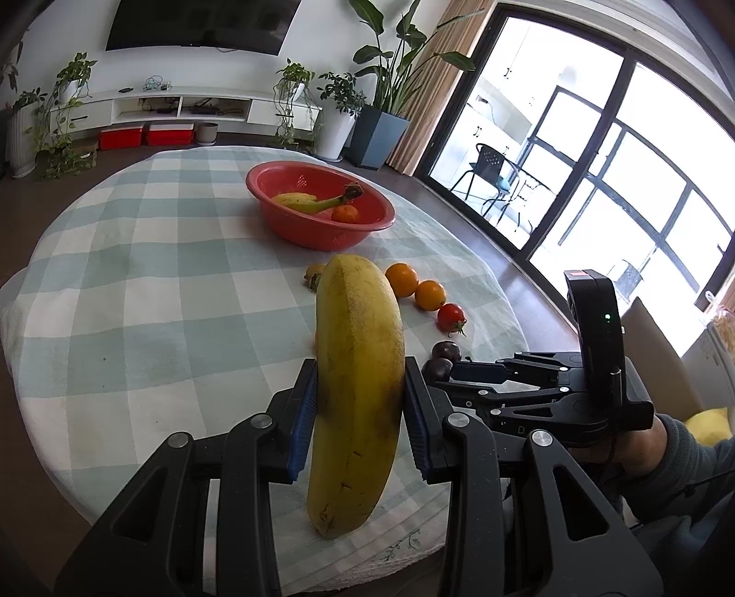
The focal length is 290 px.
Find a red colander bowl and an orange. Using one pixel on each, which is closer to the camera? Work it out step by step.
Red colander bowl: pixel (271, 179), depth ≈ 35.2 cm
Orange: pixel (402, 276), depth ≈ 30.8 cm
Comparison: 30.8 < 35.2
Closer: orange
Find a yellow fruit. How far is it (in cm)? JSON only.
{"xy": [361, 353], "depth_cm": 9.8}
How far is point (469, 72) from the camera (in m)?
1.965
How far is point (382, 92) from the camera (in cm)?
183.5
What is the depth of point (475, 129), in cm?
247.4
